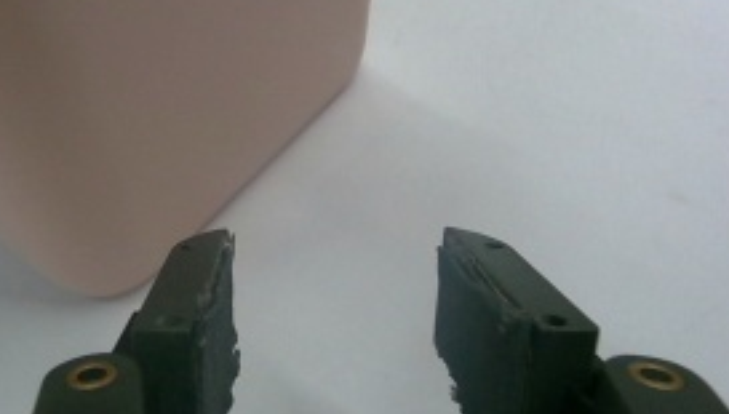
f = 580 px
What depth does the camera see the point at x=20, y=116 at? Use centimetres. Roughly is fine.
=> 11
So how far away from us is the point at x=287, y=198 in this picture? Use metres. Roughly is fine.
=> 0.19
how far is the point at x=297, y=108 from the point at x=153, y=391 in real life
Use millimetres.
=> 141
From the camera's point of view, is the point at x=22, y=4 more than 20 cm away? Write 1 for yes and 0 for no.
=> 0
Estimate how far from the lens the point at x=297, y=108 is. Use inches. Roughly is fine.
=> 8
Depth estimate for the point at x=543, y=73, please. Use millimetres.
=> 243
